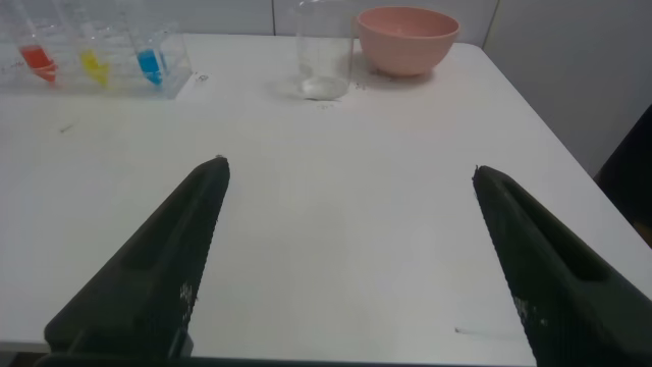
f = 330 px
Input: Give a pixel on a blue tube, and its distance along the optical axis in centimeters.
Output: (150, 64), 42.1cm
